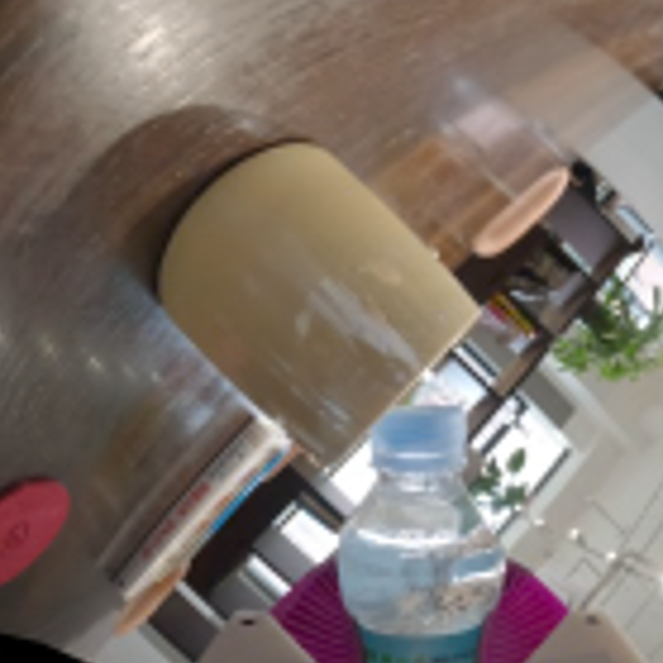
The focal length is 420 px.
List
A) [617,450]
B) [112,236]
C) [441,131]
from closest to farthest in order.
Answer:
[112,236]
[441,131]
[617,450]

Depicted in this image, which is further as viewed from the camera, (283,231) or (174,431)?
(174,431)

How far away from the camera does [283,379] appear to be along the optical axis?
0.111m

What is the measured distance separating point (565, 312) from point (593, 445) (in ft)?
17.004

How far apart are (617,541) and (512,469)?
159.47 inches

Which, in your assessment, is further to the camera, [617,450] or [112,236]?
[617,450]

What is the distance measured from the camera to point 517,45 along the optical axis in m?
0.175

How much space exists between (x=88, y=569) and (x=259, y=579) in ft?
18.908

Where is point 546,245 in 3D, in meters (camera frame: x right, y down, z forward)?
(0.964, -0.425, 1.719)

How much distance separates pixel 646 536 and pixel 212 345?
5.519m

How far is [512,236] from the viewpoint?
92.4cm

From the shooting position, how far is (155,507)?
1.136ft

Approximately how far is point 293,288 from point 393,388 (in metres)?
0.037

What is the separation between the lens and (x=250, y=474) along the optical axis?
461 mm

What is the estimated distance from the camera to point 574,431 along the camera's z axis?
5.833 meters

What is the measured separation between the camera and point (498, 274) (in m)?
1.652

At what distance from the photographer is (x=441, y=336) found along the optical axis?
4.32 inches

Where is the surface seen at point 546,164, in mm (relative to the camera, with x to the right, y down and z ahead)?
(351, -303, 611)

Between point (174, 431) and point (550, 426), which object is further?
point (550, 426)

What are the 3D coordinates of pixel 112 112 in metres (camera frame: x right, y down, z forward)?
(-0.052, -0.050, 0.073)

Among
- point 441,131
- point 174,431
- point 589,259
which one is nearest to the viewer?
point 441,131

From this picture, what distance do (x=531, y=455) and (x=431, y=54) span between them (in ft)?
22.831

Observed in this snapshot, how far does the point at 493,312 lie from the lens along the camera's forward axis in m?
1.689
